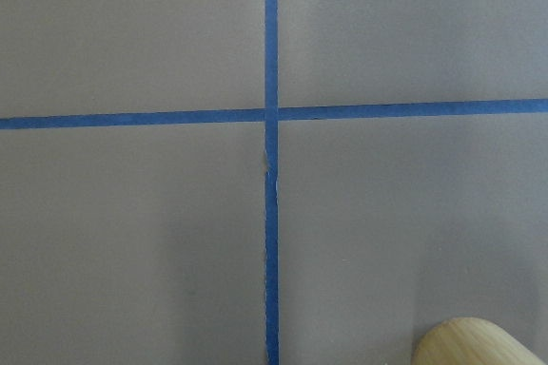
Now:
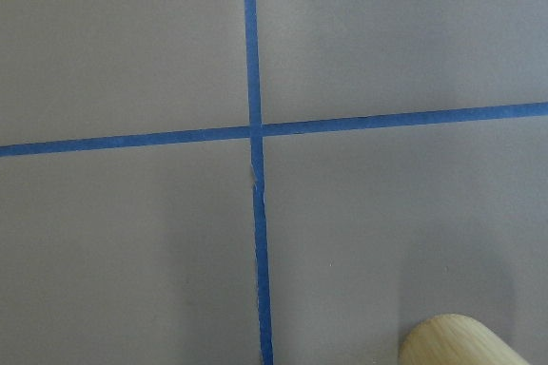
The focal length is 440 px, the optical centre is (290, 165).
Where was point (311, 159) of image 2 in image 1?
[329, 146]
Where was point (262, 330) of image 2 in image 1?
[268, 325]
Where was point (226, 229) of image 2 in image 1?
[235, 217]
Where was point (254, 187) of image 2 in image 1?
[267, 174]
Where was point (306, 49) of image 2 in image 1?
[329, 30]
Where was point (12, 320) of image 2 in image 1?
[5, 302]
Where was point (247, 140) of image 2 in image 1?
[262, 123]
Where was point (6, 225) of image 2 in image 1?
[2, 202]
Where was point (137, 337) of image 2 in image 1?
[136, 326]
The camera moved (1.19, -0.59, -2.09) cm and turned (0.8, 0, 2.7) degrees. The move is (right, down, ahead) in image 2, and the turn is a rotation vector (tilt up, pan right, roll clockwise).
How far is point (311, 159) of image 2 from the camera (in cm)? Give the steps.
In image 1: (329, 146)
Lens distortion: small
Without the rotation = (329, 146) rotated by (-0.8, 0, -2.7) degrees = (328, 150)
Shift in x = 328 - 311 = 17 px
Pixels from centre = 328 - 290 = 38 px
Depth = (focal length * move right - pixels from centre * move ahead) / shift = (440 * 1.19 - 38 * (-2.09)) / 17 = (523.6 - (-79.42)) / 17 = 603.02 / 17 = 35.5 cm
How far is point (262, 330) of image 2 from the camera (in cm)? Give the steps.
In image 1: (268, 325)
Lens distortion: small
Without the rotation = (268, 325) rotated by (-0.8, 0, -2.7) degrees = (276, 333)
Shift in x = 276 - 262 = 14 px
Pixels from centre = 276 - 290 = -14 px
Depth = (focal length * move right - pixels from centre * move ahead) / shift = (440 * 1.19 - (-14) * (-2.09)) / 14 = (523.6 - 29.26) / 14 = 494.34 / 14 = 35.3 cm
